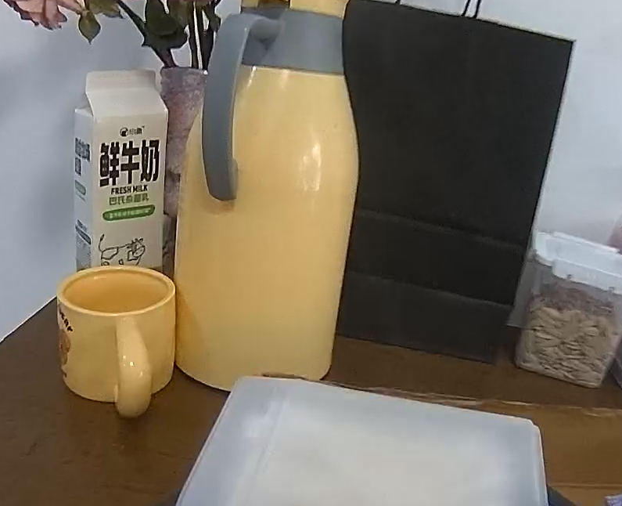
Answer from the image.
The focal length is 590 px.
point <84, 293> camera range: 45.3 centimeters
farther object (point <320, 356> | point <199, 500>): Point <320, 356>
point <440, 53> observed depth: 50.2 centimeters
point <106, 472> depth estimate: 34.5 centimeters
